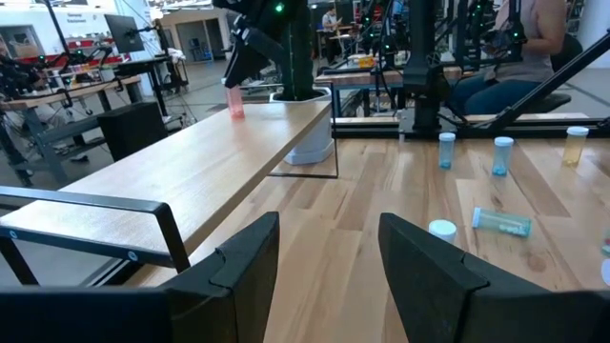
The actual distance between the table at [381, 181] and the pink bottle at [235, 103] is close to 0.284 m.
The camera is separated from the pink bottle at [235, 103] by 0.490 m.
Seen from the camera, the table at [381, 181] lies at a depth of 0.553 m.
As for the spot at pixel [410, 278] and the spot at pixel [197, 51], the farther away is the spot at pixel [197, 51].
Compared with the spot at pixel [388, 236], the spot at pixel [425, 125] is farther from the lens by 0.614 m.
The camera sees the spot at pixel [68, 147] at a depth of 3.138 m.
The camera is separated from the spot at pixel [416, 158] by 0.624 m.
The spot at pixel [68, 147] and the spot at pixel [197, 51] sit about 2.337 m from each other.
